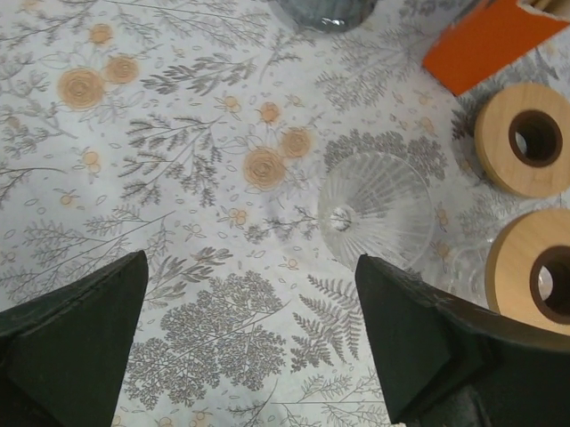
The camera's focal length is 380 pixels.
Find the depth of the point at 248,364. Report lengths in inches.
13.4
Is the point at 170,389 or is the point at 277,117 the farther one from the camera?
point at 277,117
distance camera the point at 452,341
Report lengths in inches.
3.1
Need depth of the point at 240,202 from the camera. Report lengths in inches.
14.0
